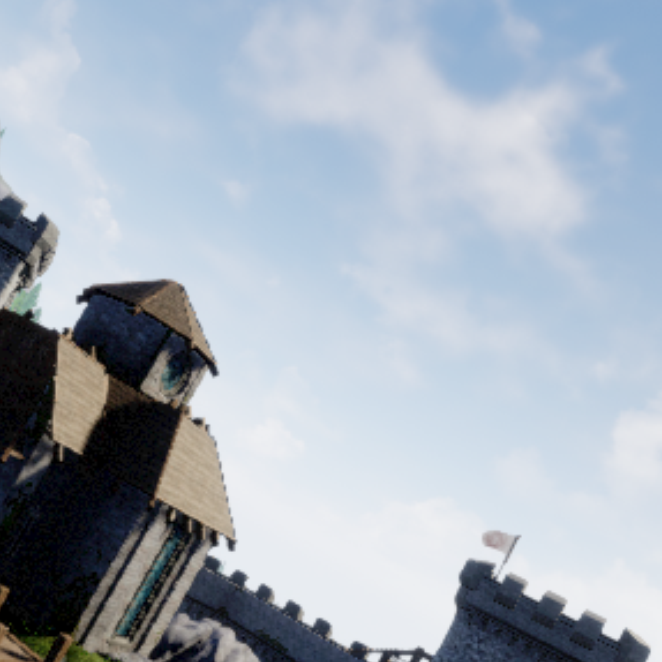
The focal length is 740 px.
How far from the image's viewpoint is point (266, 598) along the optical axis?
6095 centimetres

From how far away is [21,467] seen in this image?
22.2 meters

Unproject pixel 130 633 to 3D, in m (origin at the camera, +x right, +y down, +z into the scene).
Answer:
(-7.55, 11.40, 25.59)

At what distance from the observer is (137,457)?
24785 mm

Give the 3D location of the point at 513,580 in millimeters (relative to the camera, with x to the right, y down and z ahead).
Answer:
(11899, 16776, 49220)

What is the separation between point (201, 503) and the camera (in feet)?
88.0

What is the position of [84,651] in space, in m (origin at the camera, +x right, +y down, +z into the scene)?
(-7.96, 10.36, 21.63)

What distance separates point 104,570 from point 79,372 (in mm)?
6982

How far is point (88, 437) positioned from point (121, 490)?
219cm

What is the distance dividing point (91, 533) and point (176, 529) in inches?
140

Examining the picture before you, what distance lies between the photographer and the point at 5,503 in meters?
21.9

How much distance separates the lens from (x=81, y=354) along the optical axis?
25.5 metres

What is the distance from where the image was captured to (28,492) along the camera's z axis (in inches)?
892

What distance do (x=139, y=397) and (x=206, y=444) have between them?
3287mm

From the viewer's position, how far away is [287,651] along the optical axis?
5428 centimetres

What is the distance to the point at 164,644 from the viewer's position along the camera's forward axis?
90.5 ft
